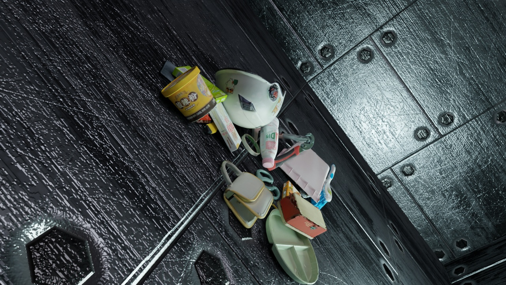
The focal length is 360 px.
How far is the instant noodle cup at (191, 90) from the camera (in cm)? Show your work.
Endpoints: (178, 76), (204, 115)
Actual size ≈ 12.9 cm
Apparent size = √((204 − 178)² + (115 − 76)²) = 47 px
Depth = focal length × actual size ÷ apparent size = 360 × 12.9 ÷ 47 = 98.8 cm
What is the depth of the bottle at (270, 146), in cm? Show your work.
Endpoints: (273, 118), (271, 167)
Actual size ≈ 17.2 cm
Apparent size = √((273 − 271)² + (167 − 118)²) = 49 px
Depth = focal length × actual size ÷ apparent size = 360 × 17.2 ÷ 49 = 126.4 cm
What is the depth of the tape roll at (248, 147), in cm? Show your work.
Endpoints: (243, 135), (258, 155)
Actual size ≈ 8.7 cm
Apparent size = √((258 − 243)² + (155 − 135)²) = 25 px
Depth = focal length × actual size ÷ apparent size = 360 × 8.7 ÷ 25 = 125.3 cm
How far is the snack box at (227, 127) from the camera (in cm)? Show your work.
Endpoints: (214, 107), (237, 149)
Actual size ≈ 14.7 cm
Apparent size = √((237 − 214)² + (149 − 107)²) = 48 px
Depth = focal length × actual size ÷ apparent size = 360 × 14.7 ÷ 48 = 110.2 cm
